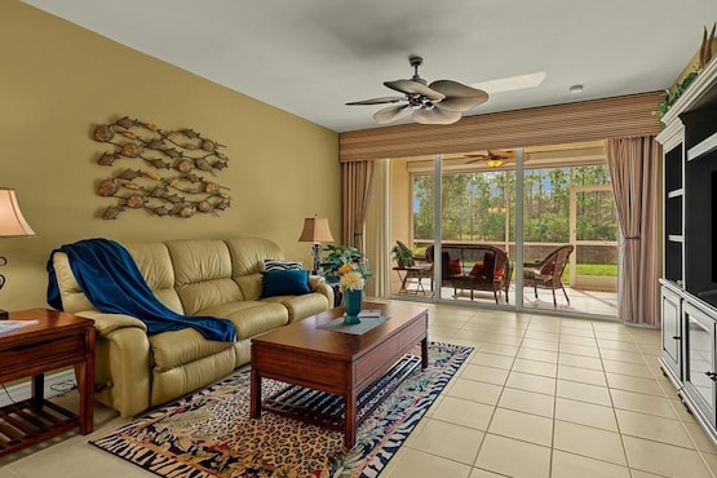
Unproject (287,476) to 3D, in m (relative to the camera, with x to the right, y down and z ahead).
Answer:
(-0.34, 1.15, 1.90)

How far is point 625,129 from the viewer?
4.37 metres

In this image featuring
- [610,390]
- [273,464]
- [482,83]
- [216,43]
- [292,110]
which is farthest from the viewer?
[292,110]

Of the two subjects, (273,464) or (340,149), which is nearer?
(273,464)

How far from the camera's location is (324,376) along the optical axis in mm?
2202

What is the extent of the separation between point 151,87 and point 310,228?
89.5 inches

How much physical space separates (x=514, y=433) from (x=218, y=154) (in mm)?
3745

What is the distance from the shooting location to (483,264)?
5498mm

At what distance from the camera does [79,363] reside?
91.6 inches

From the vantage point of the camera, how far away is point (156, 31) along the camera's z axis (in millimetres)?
3097

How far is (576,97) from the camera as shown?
4.46 m

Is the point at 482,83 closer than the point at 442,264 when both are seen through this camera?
Yes

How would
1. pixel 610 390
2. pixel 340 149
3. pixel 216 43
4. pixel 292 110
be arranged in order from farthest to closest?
pixel 340 149, pixel 292 110, pixel 216 43, pixel 610 390

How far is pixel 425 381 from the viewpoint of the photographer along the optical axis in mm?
2973

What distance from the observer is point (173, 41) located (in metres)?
3.27

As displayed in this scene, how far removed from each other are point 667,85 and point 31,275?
611cm

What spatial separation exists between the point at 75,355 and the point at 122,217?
148 cm

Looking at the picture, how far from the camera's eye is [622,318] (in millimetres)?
4572

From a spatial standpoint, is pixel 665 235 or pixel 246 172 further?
pixel 246 172

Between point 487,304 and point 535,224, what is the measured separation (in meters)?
1.33

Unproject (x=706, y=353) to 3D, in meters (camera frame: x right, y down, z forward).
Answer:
(2.01, 0.66, 2.14)

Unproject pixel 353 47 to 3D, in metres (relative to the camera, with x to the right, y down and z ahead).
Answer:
(-0.04, -1.63, 3.26)

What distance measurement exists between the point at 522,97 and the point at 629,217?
1925 mm
